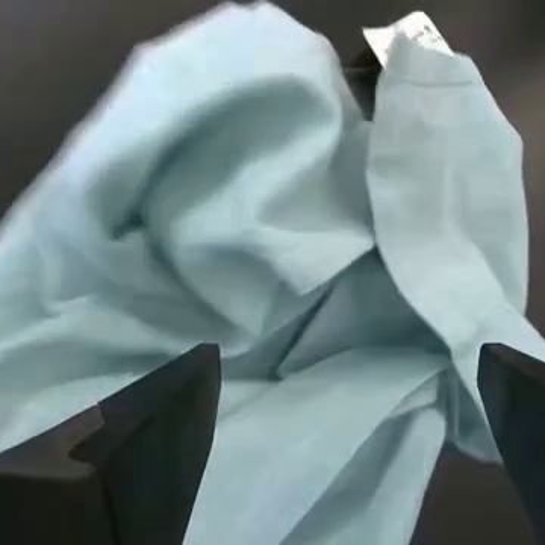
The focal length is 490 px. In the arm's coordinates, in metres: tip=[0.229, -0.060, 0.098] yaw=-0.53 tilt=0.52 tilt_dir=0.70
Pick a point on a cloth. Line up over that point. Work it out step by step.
Cloth: at (244, 220)
Going straight down, the gripper lands at: (290, 355)
Gap right in the image ≈ -0.022 m
Gap up in the image ≈ 0.045 m
Image right, in the arm's axes = (cos(yaw), sin(yaw)) = (cos(-0.53), sin(-0.53)) = (0.863, -0.506)
Image up, in the arm's axes = (-sin(yaw), cos(yaw)) = (0.506, 0.863)
Move = gap right · image right + gap up · image up = -0.022 · (0.863, -0.506) + 0.045 · (0.506, 0.863) = (0.004, 0.050) m
Goal = tip + move = (0.229, -0.060) + (0.004, 0.050) = (0.233, -0.010) m
Distance to move = √(0.004² + 0.050²) = 0.050 m
Already lined up (within 0.02 m)? 0.050 ≥ 0.02, so no
